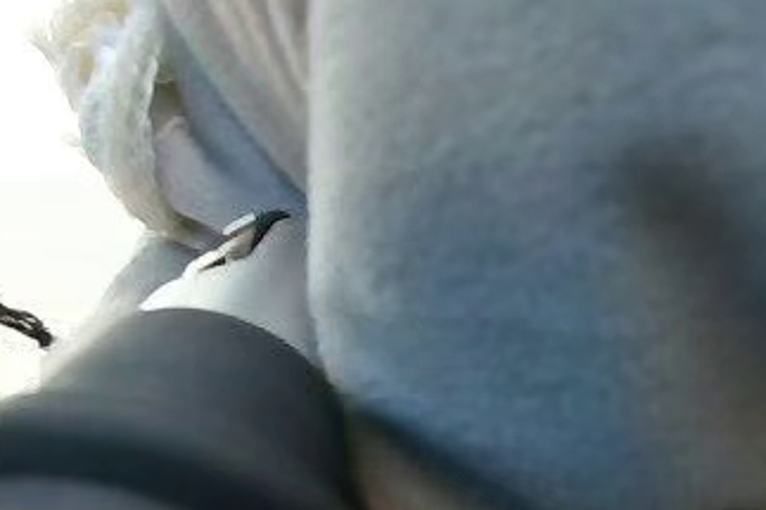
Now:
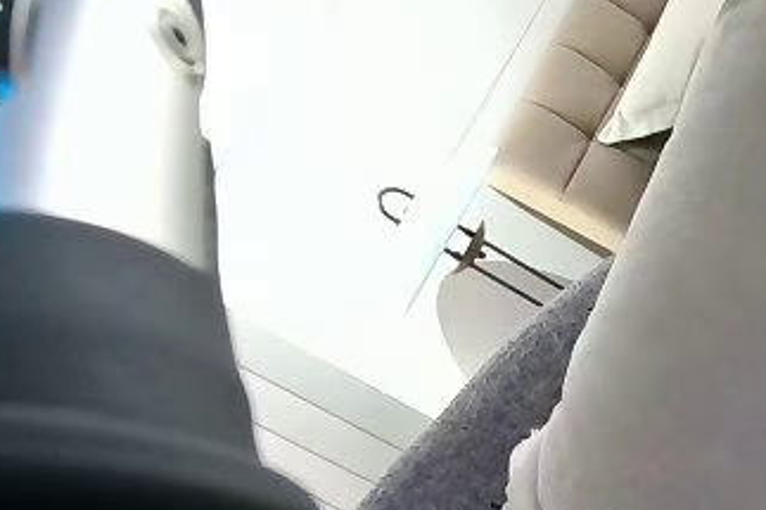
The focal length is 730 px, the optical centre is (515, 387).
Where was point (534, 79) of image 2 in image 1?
out of view
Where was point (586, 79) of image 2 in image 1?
out of view
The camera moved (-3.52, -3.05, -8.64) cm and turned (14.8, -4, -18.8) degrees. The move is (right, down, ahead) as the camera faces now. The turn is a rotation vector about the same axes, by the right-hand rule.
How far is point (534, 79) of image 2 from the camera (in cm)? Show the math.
Same point in image 1: out of view, so can't triangulate
Estimated depth: about 189.3 cm
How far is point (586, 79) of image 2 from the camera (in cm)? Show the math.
Same point in image 1: out of view, so can't triangulate
Estimated depth: about 191.1 cm
